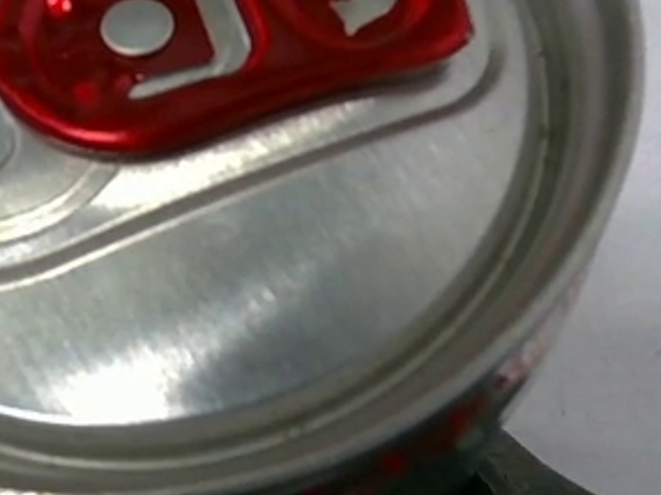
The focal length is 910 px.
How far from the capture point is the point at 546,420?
174mm

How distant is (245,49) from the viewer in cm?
7.1

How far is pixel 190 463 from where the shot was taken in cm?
6.0

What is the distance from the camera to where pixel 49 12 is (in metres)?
0.071

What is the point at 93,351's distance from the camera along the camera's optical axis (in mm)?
63

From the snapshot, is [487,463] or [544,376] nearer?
[487,463]

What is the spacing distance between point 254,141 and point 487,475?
0.178 feet

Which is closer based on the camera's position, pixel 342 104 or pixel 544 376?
pixel 342 104

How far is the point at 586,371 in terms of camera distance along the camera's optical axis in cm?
17.8

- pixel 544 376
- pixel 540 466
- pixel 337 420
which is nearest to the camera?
pixel 337 420

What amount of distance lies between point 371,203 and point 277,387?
16mm

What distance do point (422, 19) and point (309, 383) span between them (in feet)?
0.096

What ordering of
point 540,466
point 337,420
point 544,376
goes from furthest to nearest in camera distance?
point 544,376, point 540,466, point 337,420

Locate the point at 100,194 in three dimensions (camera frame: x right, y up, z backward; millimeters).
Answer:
(-17, 4, -67)

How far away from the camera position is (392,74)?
0.070 meters

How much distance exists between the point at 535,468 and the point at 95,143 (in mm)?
66

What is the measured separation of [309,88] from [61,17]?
0.021m

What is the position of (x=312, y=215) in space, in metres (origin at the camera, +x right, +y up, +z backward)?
(-0.001, 0.002, -0.067)

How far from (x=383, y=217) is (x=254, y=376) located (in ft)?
0.050

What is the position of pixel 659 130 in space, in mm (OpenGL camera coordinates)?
(72, 25, -203)

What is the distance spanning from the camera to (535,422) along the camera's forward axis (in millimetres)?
173

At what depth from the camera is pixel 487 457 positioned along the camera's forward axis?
10.9 centimetres

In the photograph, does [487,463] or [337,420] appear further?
[487,463]
